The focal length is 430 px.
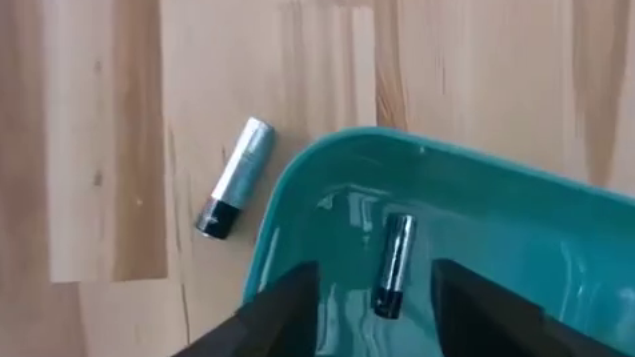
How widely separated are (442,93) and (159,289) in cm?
14.8

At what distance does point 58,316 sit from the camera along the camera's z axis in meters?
0.174

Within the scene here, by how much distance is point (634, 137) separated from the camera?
204 mm

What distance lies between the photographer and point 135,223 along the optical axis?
17.8 cm

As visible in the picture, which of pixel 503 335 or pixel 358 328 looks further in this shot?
pixel 358 328

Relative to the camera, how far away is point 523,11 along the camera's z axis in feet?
0.656

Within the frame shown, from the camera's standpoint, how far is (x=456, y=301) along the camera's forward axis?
3.34 inches

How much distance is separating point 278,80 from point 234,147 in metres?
0.034

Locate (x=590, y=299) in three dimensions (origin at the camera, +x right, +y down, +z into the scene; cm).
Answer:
(12.2, 5.4, 18.3)

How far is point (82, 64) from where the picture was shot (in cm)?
17.9

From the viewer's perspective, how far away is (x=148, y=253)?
0.178 meters

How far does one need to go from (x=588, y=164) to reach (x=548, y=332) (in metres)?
0.169

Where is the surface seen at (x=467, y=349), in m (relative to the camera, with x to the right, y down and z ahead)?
(0.029, 0.033, 0.080)

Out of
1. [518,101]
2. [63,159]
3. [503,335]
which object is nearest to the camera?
[503,335]

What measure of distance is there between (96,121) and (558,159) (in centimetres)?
20.4

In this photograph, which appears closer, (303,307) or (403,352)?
(303,307)

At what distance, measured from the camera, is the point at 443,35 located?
0.195m

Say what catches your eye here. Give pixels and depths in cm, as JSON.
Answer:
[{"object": "silvery battery", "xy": [235, 196], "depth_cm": 17.2}, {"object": "teal bin", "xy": [552, 268], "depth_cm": 18.7}]
